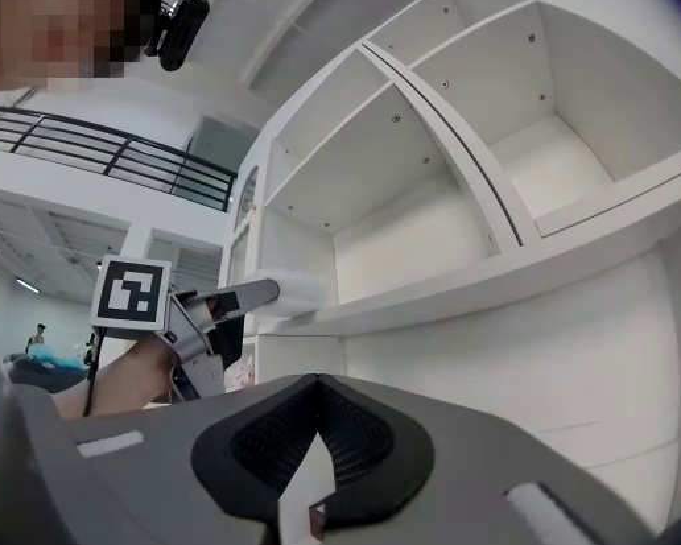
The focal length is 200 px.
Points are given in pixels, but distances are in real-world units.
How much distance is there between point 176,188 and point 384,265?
2.864 m

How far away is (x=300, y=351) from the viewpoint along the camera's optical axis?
1.373 ft

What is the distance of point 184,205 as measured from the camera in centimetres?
172.1

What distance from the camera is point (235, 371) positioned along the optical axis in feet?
1.611

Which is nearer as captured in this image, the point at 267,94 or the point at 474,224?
the point at 474,224

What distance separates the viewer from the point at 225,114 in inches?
100.72

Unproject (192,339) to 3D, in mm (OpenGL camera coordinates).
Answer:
(-126, -59, -140)

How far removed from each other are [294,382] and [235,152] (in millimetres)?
4483

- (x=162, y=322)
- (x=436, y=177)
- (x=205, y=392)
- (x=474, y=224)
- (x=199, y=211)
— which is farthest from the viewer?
(x=199, y=211)

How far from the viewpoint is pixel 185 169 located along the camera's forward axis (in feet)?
6.832

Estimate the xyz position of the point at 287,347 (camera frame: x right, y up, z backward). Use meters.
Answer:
(-0.111, -0.160, -0.398)

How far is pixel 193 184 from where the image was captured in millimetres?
2131

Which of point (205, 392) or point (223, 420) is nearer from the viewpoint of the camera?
point (223, 420)

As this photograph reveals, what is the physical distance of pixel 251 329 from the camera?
1.174ft

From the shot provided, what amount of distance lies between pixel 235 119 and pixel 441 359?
13.749ft

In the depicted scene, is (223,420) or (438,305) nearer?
(223,420)

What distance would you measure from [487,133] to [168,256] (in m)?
3.156

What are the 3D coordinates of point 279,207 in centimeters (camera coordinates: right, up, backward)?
(-15.9, 17.0, -49.1)

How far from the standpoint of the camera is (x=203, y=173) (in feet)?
7.299

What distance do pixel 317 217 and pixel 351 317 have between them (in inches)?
15.17

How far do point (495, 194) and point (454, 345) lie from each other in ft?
0.969

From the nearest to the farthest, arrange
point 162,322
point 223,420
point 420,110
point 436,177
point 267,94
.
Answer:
point 223,420 → point 162,322 → point 420,110 → point 436,177 → point 267,94

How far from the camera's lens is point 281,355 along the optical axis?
0.383 metres
